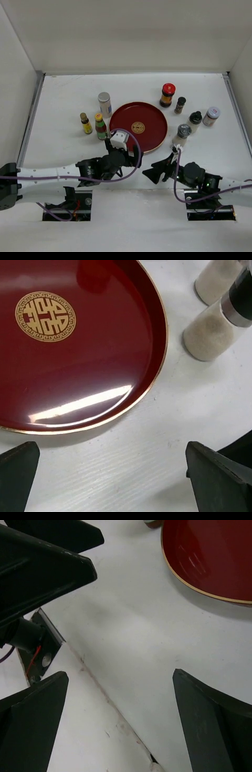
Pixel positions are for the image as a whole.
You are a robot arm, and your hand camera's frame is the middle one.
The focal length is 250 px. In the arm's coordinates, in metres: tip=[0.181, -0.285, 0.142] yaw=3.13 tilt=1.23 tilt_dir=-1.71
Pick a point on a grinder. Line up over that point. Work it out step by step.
Grinder: at (234, 312)
Going straight down, the gripper lands at: (72, 473)
Gap right in the picture ≈ 0.155 m
Gap up in the picture ≈ 0.175 m
Picture right, in the arm's axes = (cos(yaw), sin(yaw)) = (cos(3.13), sin(3.13)) = (-1.000, 0.012)
Picture up, in the arm's axes = (-sin(yaw), cos(yaw)) = (-0.012, -1.000)
Move = gap right × picture right + gap up × picture up = 0.155 × (-1.000, 0.012) + 0.175 × (-0.012, -1.000) = (-0.157, -0.173) m
Target = tip + move = (0.181, -0.285) + (-0.157, -0.173) = (0.024, -0.458) m
Distance to move = √((-0.157)² + (-0.173)²) = 0.234 m
Lined up already (within 0.02 m)? 0.234 ≥ 0.02, so no
